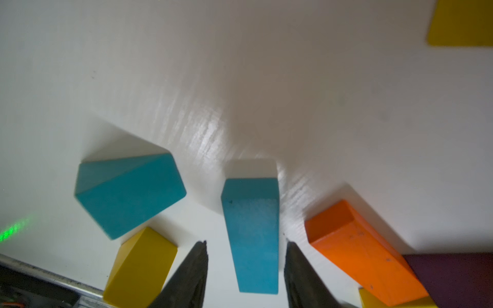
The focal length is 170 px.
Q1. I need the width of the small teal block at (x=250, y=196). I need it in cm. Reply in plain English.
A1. The real-world width of the small teal block at (x=250, y=196) is close to 2.7 centimeters.

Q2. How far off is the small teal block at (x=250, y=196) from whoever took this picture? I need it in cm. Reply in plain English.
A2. In camera coordinates, the small teal block at (x=250, y=196) has a depth of 8.3 centimeters.

